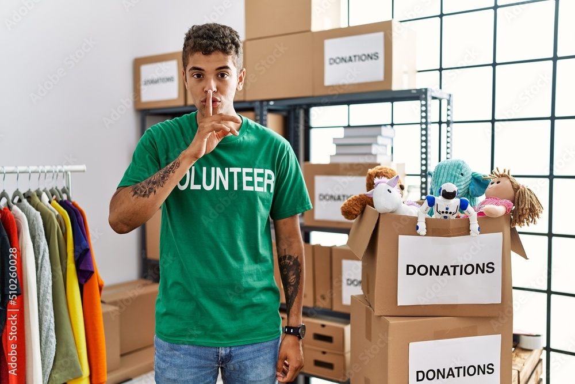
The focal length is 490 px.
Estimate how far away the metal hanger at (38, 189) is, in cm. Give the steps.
Edge pixels: (42, 166), (39, 197)
Real size ≈ 12.0 cm
Size in the image = sqrt((42 - 39)^2 + (197 - 166)^2) = 31 px
Depth = focal length * real size / size in the image = 490 * 12.0 / 31 = 189.7 cm
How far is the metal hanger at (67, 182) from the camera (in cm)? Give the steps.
Edge pixels: (66, 165), (68, 200)
Real size ≈ 13.8 cm
Size in the image = sqrt((68 - 66)^2 + (200 - 165)^2) = 35 px
Depth = focal length * real size / size in the image = 490 * 13.8 / 35 = 193.2 cm
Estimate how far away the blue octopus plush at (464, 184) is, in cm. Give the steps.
Edge pixels: (427, 172), (486, 189)
Real size ≈ 18.3 cm
Size in the image = sqrt((486 - 427)^2 + (189 - 172)^2) = 61 px
Depth = focal length * real size / size in the image = 490 * 18.3 / 61 = 147.0 cm
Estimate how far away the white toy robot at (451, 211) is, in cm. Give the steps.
Edge pixels: (417, 215), (477, 215)
Real size ≈ 16.4 cm
Size in the image = 477 - 417 = 60 px
Depth = focal length * real size / size in the image = 490 * 16.4 / 60 = 133.9 cm
